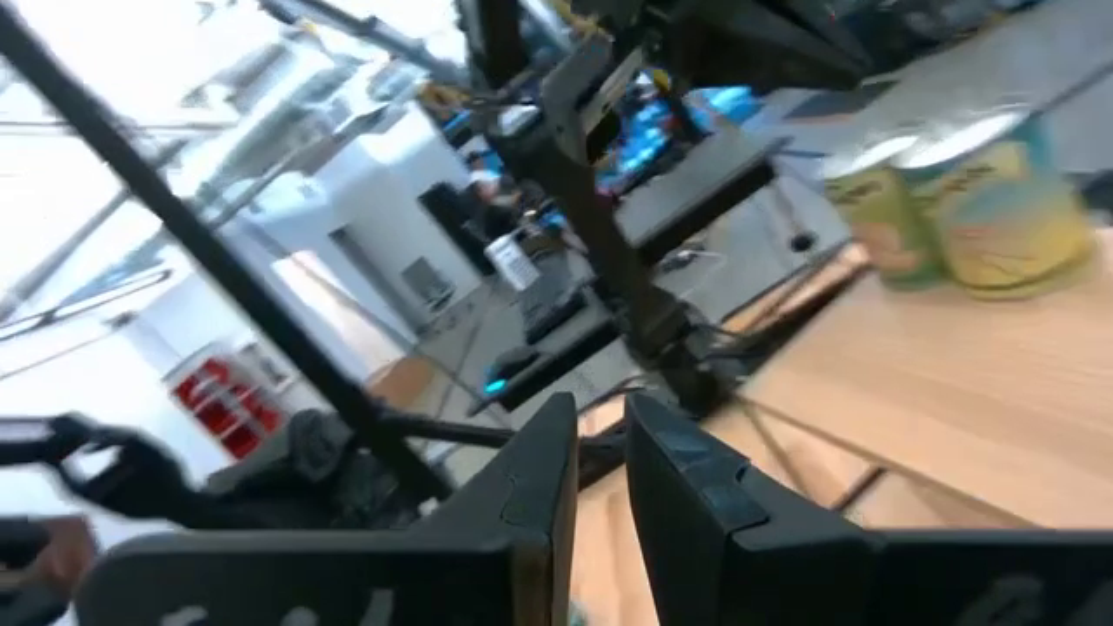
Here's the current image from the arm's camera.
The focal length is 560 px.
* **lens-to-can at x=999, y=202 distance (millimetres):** 304
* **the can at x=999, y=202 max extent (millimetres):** 103
